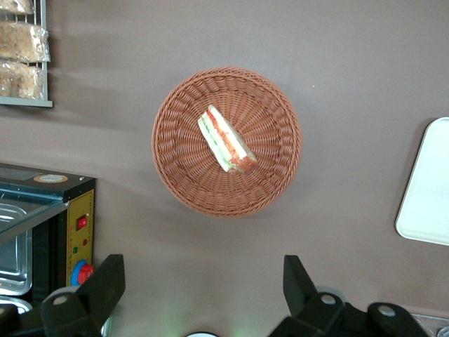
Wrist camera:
- How far past the fingertips, in the pointing direction, is the sandwich @ <226, 139>?
[1] 7.0 inches
[2] 2.0 inches
[3] 3.7 inches
[4] 13.0 inches
- [4]
- The sandwich @ <226, 139>: lateral and vertical shift needed to align the TCP?
[1] right 0.5 inches / up 2.2 inches
[2] right 0.5 inches / down 2.2 inches
- [1]
- Checking alignment with the basket @ <179, 172>: does the arm go left or right?
[1] right
[2] left
- [2]
